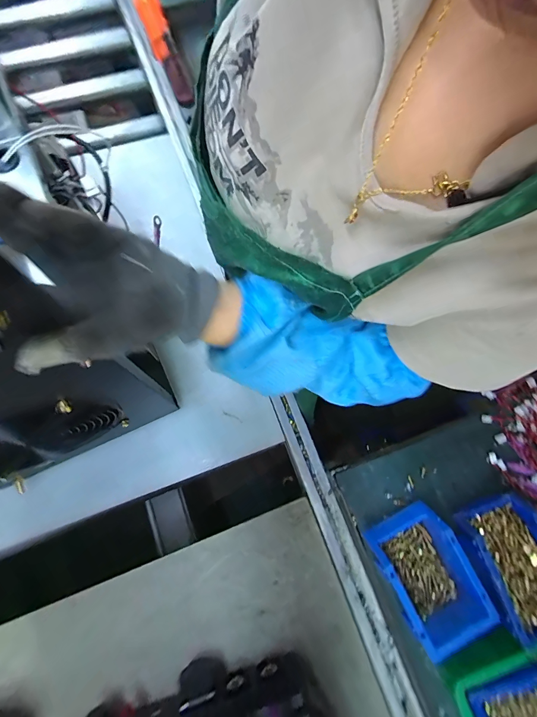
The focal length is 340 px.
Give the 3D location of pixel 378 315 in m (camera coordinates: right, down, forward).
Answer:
(0.073, -0.028, 0.223)

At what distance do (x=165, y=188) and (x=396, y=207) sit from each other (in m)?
0.652

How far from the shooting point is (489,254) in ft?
0.555

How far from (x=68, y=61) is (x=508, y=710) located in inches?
59.91

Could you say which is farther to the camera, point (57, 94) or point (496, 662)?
point (57, 94)

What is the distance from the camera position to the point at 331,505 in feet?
1.815

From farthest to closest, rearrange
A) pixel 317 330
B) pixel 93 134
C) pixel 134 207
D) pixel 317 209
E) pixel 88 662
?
pixel 93 134
pixel 134 207
pixel 88 662
pixel 317 330
pixel 317 209

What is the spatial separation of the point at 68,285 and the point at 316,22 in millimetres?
219

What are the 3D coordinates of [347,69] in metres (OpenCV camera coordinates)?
(0.037, -0.137, 0.159)

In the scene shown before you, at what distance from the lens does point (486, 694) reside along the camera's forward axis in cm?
43.3

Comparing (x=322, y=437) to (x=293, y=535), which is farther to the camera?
(x=322, y=437)

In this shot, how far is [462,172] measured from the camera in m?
0.163

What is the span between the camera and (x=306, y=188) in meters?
0.206

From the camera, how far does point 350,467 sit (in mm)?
549

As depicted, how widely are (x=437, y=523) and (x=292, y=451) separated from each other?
239mm

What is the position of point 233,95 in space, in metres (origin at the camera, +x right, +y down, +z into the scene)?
(-0.019, -0.147, 0.188)

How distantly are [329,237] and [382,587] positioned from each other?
1.764 feet

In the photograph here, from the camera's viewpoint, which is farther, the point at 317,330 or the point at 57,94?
the point at 57,94

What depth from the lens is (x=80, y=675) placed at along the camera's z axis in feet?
1.653

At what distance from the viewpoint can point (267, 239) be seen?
0.779ft

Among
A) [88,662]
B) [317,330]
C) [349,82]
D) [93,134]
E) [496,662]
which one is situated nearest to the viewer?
[349,82]

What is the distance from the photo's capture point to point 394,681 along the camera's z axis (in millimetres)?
548

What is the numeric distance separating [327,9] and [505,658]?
0.696 metres
